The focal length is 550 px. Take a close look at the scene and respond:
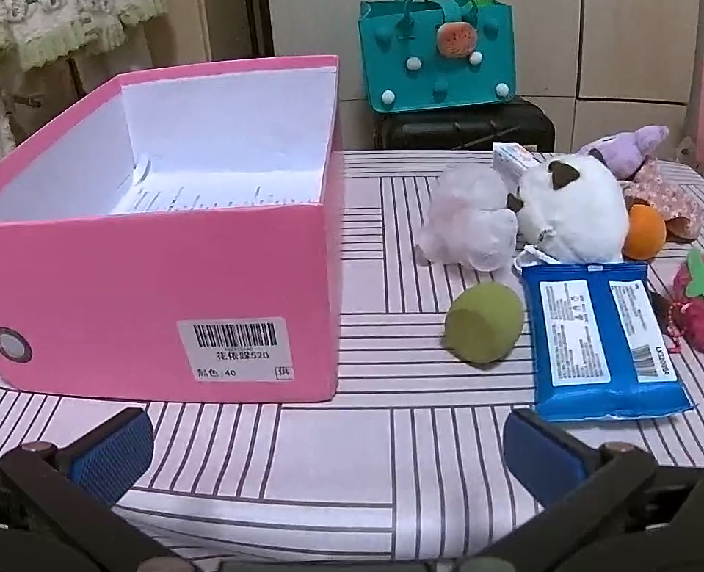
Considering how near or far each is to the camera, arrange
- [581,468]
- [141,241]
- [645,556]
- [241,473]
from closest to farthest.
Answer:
[645,556]
[581,468]
[141,241]
[241,473]

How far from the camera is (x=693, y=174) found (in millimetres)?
507

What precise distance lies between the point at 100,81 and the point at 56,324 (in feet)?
3.546

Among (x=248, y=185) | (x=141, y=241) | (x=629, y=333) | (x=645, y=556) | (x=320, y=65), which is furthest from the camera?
(x=248, y=185)

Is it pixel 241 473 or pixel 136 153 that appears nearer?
pixel 241 473

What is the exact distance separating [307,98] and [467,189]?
0.629 ft

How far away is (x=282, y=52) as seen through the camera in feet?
3.611

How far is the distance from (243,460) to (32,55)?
0.860 m

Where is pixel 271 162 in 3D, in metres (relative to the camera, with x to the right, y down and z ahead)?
(-0.073, -0.113, 0.492)

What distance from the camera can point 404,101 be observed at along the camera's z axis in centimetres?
101.4

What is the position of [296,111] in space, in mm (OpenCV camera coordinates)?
(-47, -153, 463)

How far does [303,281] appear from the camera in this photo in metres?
0.227

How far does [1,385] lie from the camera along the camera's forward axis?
0.920 feet

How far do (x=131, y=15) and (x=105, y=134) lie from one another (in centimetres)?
74.3

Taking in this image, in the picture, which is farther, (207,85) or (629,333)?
(207,85)

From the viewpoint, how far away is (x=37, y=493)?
73 mm

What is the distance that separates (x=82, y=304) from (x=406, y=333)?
178 millimetres

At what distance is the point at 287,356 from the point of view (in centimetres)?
25.2

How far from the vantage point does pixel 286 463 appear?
0.789ft

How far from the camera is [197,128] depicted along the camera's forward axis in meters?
0.475

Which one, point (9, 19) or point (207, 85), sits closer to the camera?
point (207, 85)

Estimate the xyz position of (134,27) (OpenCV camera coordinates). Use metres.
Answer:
(-0.485, -0.588, 1.075)

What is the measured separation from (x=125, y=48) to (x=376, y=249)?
1015 mm
